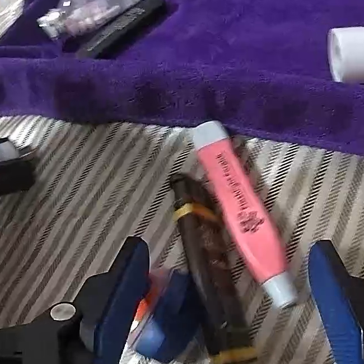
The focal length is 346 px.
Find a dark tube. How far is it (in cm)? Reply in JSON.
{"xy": [212, 281], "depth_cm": 11.3}
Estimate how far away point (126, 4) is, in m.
0.230
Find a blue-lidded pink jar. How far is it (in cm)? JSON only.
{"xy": [167, 320], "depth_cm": 10.7}
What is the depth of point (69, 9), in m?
0.213
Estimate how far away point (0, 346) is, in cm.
6.0
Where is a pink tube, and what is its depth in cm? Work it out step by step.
Position in the image: (239, 214)
Edge pixels: (225, 225), (264, 205)
Size in pixels = sqrt((264 - 225)**2 + (225 - 205)**2) = 44 px
Actual size ~ 1.6 cm
Depth = focal length * actual size / size in pixels = 346 * 1.6 / 44 = 12.6 cm
